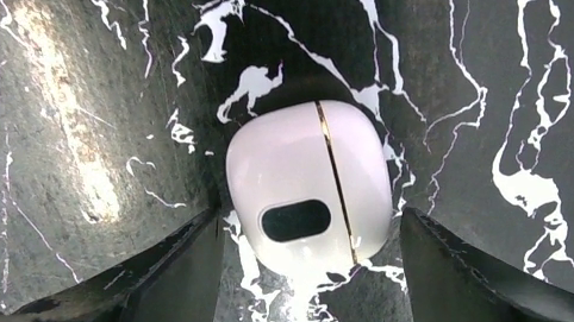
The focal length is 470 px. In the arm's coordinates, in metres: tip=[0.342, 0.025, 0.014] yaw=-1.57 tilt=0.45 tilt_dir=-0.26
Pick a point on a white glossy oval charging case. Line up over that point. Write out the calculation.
White glossy oval charging case: pixel (304, 156)
Spot straight below the gripper: (307, 215)
Error right in the picture ≈ -0.002 m
Error up in the picture ≈ 0.026 m
Picture right, in the arm's axes = (cos(yaw), sin(yaw)) = (cos(-1.57), sin(-1.57)) = (0.001, -1.000)
Picture up, in the arm's axes = (-sin(yaw), cos(yaw)) = (1.000, 0.001)
Move = error right * picture right + error up * picture up = -0.002 * (0.001, -1.000) + 0.026 * (1.000, 0.001) = (0.026, 0.002) m
Target = tip + move = (0.342, 0.025) + (0.026, 0.002) = (0.368, 0.027) m
Distance to move = sqrt(0.026^2 + 0.002^2) = 0.026 m
Already lined up (within 0.02 m)? 0.026 >= 0.02, so no
